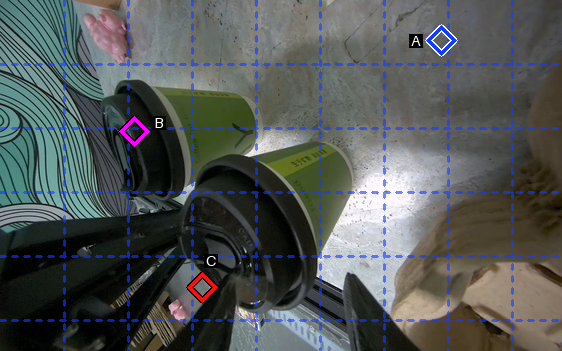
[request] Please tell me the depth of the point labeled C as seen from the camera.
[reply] 3.2 inches.
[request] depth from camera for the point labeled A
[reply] 4.7 inches.
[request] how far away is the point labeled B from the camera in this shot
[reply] 5.0 inches.
